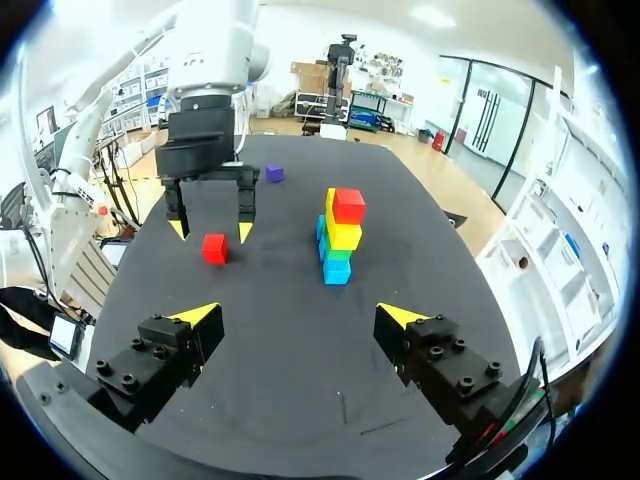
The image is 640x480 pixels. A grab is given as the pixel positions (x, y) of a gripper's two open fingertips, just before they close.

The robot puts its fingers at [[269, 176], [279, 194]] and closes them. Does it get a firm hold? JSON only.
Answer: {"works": false, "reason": "finger_hits_object"}

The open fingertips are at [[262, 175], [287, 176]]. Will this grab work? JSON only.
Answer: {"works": true}

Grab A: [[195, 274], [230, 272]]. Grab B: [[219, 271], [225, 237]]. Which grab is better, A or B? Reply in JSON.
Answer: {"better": "B", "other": "misses"}

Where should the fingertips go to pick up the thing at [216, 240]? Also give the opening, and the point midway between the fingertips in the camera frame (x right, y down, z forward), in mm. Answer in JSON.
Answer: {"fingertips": [[200, 252], [233, 253]], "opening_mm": 52, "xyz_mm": [-132, 30, 291]}

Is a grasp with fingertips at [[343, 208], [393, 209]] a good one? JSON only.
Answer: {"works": false, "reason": "finger_hits_object"}

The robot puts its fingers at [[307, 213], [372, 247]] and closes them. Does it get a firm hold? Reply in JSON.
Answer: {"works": false, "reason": "slips"}

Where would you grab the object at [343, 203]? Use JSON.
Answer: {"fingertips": [[313, 212], [369, 212]]}

